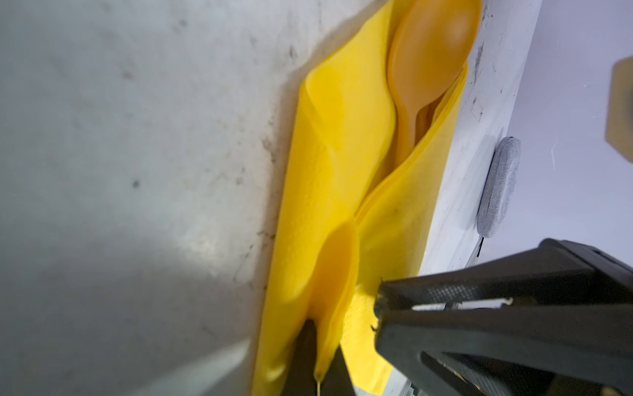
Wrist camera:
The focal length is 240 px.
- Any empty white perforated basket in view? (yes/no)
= No.
- Find an orange spoon and give the pixel.
= (430, 36)
